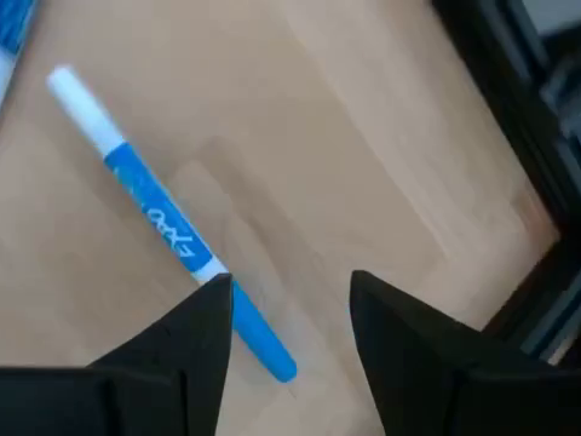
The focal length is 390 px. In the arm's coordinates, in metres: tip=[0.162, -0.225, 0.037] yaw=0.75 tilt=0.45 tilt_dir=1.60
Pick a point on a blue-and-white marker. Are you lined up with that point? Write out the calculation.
Blue-and-white marker: pixel (82, 107)
Going straight down, the gripper lands at: (247, 266)
Gap right in the image ~ -0.056 m
Gap up in the image ~ 0.053 m
Image right, in the arm's axes = (cos(yaw), sin(yaw)) = (cos(0.75), sin(0.75)) = (0.732, 0.682)
Image up, in the arm's axes = (-sin(yaw), cos(yaw)) = (-0.682, 0.732)
Move = gap right * image right + gap up * image up = -0.056 * (0.732, 0.682) + 0.053 * (-0.682, 0.732) = (-0.077, 0.001) m
Goal = tip + move = (0.162, -0.225) + (-0.077, 0.001) = (0.085, -0.224) m
Distance to move = sqrt((-0.077)**2 + 0.001**2) = 0.077 m
Lined up (within 0.02 m)? 0.077 >= 0.02, so no
